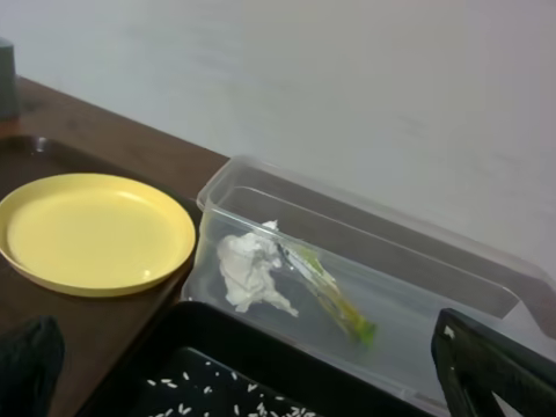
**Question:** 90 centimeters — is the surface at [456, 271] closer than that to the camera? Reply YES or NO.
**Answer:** YES

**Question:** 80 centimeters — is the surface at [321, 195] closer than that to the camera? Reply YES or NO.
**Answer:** YES

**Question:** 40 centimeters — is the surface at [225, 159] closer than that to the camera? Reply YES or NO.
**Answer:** NO

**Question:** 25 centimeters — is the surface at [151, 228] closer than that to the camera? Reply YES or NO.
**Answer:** NO

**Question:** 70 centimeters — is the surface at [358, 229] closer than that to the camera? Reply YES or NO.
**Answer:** YES

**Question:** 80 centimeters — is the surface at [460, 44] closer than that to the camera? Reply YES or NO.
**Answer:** YES

